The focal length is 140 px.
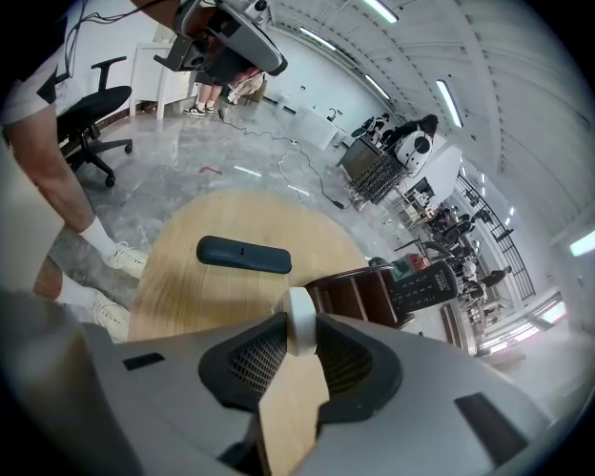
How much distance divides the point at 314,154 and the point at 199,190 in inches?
85.93

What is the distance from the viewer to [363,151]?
6.629ft

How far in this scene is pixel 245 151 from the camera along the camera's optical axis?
128.6 centimetres

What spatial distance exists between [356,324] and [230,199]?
0.979 ft

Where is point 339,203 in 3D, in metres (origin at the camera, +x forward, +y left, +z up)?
(1.673, -0.511, 0.416)

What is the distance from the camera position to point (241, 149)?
4.193 feet

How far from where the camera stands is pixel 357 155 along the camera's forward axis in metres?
2.15

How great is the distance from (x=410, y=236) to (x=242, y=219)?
159.47 inches

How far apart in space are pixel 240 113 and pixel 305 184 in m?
1.93

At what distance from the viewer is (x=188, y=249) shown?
186 millimetres

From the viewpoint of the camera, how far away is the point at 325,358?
0.268 ft

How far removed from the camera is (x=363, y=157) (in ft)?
6.57

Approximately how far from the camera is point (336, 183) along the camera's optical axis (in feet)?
6.60

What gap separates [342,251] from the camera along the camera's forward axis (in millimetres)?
379

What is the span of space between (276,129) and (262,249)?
9.177 ft

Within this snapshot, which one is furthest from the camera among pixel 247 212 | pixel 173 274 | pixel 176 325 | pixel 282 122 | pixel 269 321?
pixel 282 122

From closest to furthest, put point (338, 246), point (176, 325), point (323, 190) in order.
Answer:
1. point (176, 325)
2. point (338, 246)
3. point (323, 190)

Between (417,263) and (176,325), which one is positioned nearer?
(176,325)

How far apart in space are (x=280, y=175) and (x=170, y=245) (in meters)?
1.32

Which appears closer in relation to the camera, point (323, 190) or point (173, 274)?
point (173, 274)

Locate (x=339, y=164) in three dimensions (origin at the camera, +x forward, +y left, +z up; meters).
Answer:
(2.562, -0.816, 1.431)

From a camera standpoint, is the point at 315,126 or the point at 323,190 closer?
the point at 323,190

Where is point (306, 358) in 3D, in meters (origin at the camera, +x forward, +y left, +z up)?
(0.183, -0.013, -0.186)
